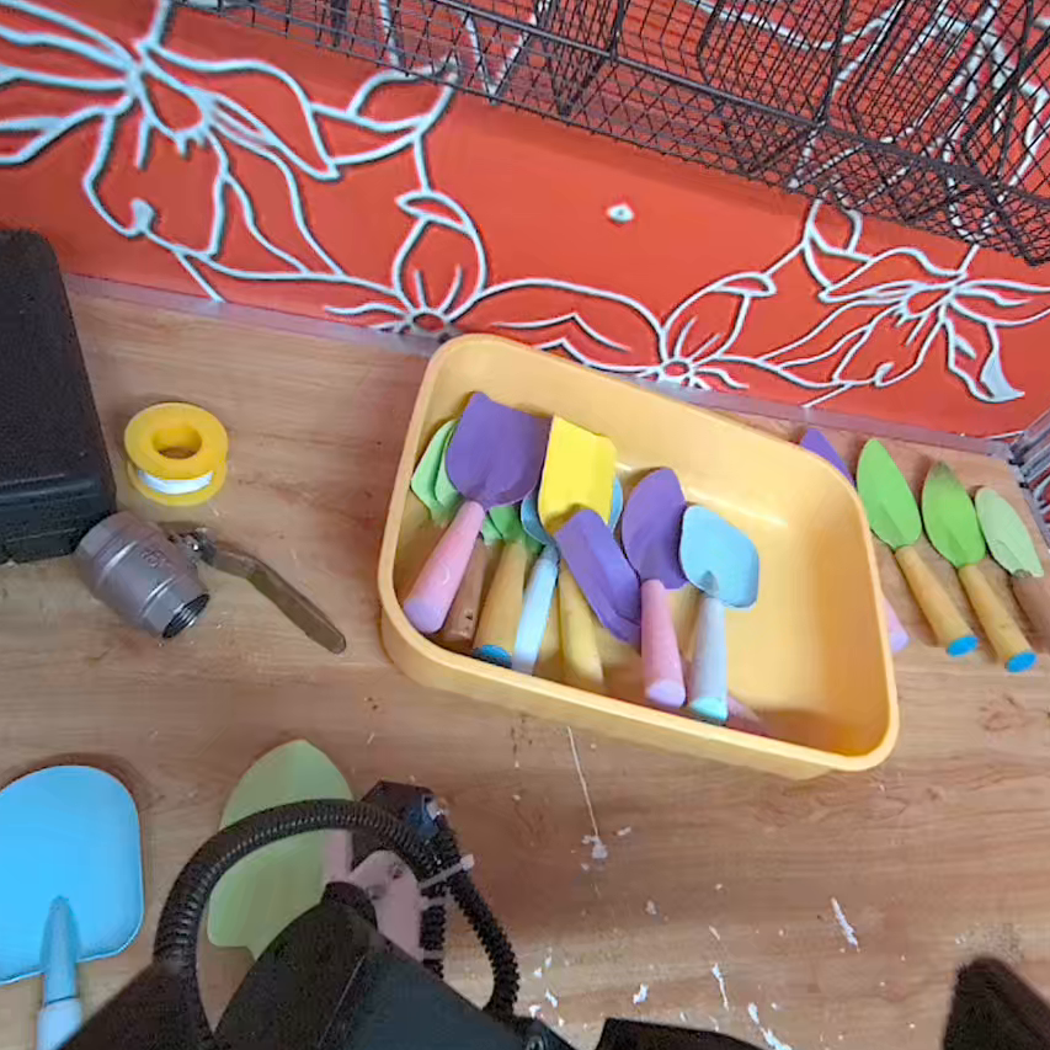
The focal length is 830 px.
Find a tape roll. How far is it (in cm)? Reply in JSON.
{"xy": [177, 448], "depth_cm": 52.7}
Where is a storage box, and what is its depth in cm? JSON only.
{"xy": [810, 643], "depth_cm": 64.2}
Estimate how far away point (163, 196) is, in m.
0.557
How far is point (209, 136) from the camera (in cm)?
53.1
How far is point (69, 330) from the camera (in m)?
0.479
